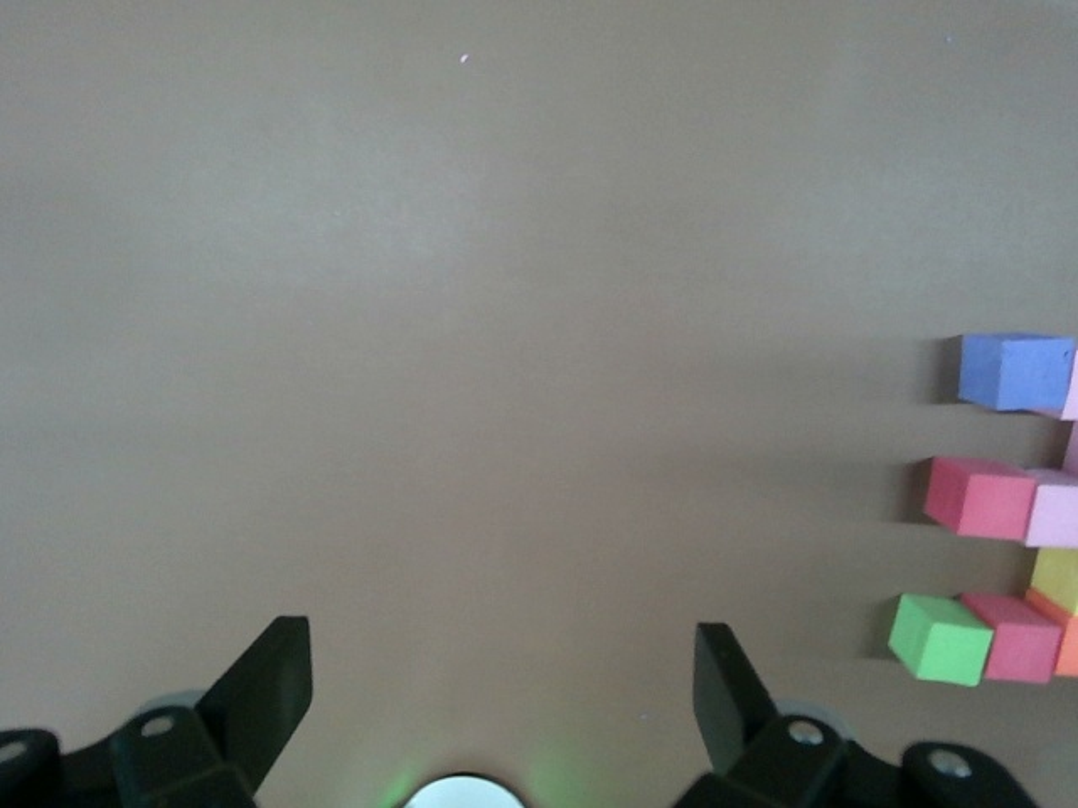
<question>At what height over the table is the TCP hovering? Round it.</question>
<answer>0.48 m</answer>
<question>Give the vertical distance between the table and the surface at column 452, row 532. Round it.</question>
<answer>0.00 m</answer>
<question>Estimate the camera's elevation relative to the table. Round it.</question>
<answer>0.63 m</answer>
